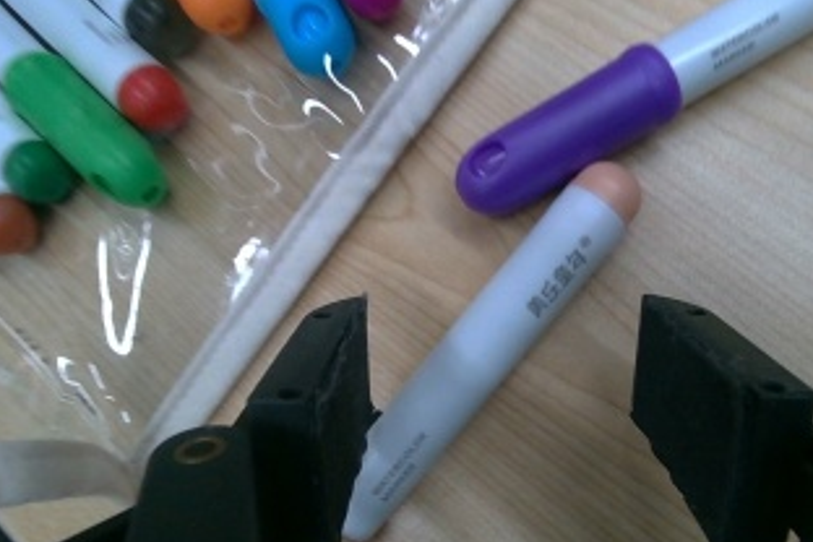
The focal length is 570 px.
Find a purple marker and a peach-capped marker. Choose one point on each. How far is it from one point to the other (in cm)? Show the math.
Purple marker: at (634, 95), depth: about 11.0 cm
Peach-capped marker: at (571, 238), depth: about 10.9 cm
Offset in the image plane: about 3.1 cm
Depth offset = 11.0 - 10.9 = 0.1 cm
Distance = sqrt(offset in the image plane^2 + depth offset^2) = sqrt(3.1^2 + 0.1^2) = 3.1 cm
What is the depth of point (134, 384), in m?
0.132
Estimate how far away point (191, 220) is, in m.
0.136
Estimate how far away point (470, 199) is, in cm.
11.5
